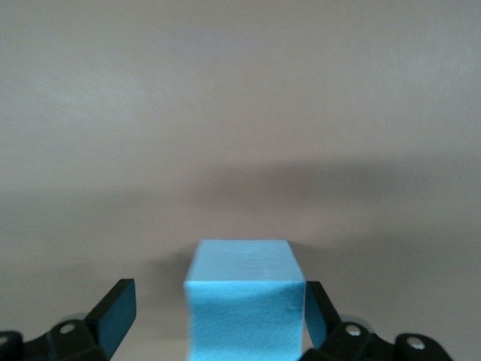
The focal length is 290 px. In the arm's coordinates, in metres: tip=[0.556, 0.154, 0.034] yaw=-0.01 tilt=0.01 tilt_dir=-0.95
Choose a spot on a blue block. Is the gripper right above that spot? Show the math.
Blue block: pixel (244, 286)
Where the gripper would land: (223, 287)
Gap right in the picture ≈ 0.012 m
Gap up in the picture ≈ 0.010 m
Picture right, in the arm's axes = (cos(yaw), sin(yaw)) = (cos(-0.01), sin(-0.01)) = (1.000, -0.010)
Picture up, in the arm's axes = (-sin(yaw), cos(yaw)) = (0.010, 1.000)
Move = gap right * picture right + gap up * picture up = 0.012 * (1.000, -0.010) + 0.010 * (0.010, 1.000) = (0.012, 0.010) m
New position = tip + move = (0.556, 0.154) + (0.012, 0.010) = (0.568, 0.164) m
Length of the move = sqrt(0.012^2 + 0.010^2) = 0.016 m
Lined up (within 0.02 m)? 0.016 < 0.02, so yes
